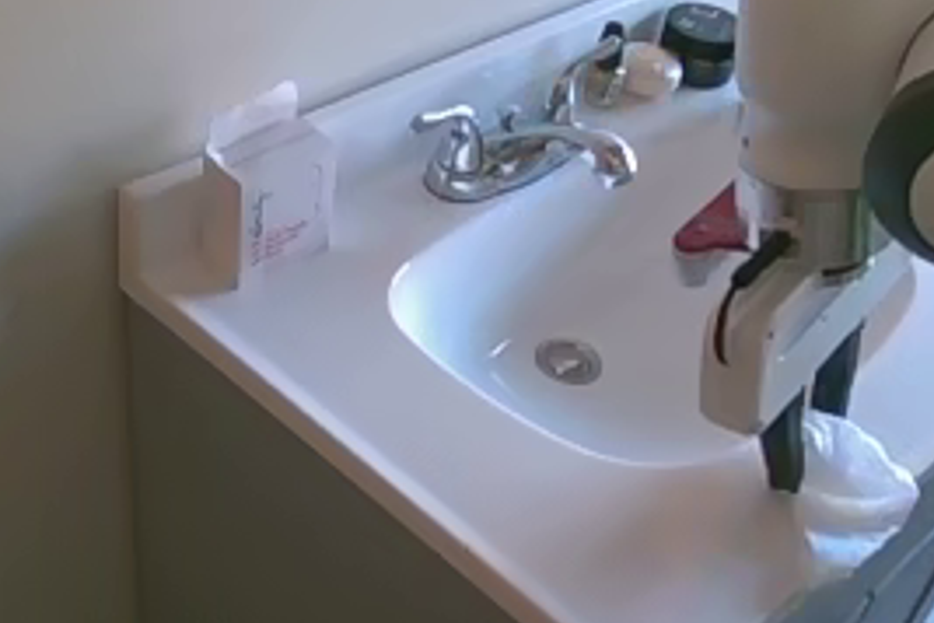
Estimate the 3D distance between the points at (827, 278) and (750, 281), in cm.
6.2
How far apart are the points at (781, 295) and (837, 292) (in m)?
0.070
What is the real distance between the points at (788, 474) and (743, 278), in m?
0.171
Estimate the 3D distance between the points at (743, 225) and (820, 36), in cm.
12.4
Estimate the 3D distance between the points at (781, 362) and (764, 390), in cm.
2.0
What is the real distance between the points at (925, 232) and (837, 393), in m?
0.265
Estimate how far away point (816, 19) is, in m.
0.638
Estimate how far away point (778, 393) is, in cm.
73.9
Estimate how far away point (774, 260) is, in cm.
71.2
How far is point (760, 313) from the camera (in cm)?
70.3
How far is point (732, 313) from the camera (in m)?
0.698
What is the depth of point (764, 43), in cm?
66.0
